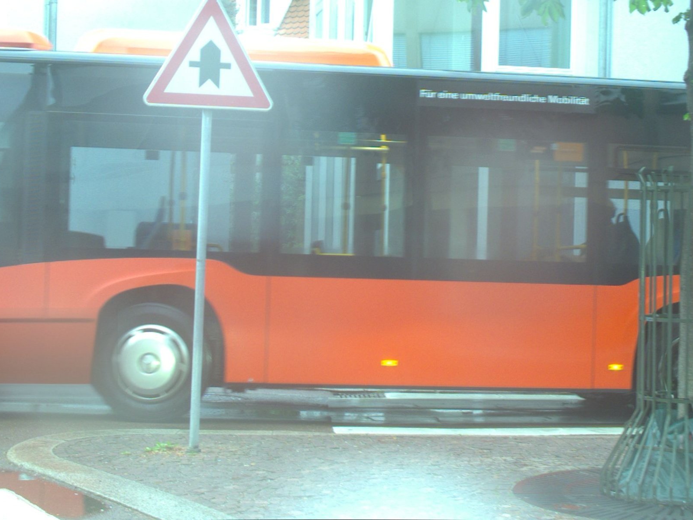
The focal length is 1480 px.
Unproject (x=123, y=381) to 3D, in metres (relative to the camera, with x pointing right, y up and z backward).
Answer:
(-1.74, -0.94, -11.56)

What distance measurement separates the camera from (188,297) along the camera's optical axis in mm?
11906

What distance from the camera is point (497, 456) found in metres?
9.95

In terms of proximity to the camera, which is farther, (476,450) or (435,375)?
(435,375)

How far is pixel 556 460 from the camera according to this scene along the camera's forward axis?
9.69 metres

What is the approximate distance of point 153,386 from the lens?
11.5 metres

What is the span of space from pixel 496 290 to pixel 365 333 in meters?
1.10

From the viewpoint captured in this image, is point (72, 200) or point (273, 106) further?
point (72, 200)

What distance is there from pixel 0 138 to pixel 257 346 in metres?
2.61

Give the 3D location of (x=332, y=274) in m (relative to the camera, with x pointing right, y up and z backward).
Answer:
(-0.09, -0.09, -9.55)

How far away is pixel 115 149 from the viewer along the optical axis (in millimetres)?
11438

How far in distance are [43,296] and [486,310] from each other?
348 centimetres

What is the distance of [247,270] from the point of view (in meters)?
11.6

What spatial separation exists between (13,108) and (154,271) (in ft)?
5.36

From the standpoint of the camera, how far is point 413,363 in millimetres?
11458

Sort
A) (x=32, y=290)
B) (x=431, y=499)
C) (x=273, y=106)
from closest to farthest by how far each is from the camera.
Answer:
(x=431, y=499)
(x=273, y=106)
(x=32, y=290)

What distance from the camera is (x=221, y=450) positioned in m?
9.86

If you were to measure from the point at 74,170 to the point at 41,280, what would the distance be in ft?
2.87

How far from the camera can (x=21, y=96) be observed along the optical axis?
37.0 feet

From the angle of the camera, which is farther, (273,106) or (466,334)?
(466,334)

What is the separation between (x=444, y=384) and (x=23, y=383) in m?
3.28

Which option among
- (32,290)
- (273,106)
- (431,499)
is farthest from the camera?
(32,290)

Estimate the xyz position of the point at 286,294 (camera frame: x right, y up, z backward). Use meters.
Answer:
(-0.47, -0.27, -11.60)
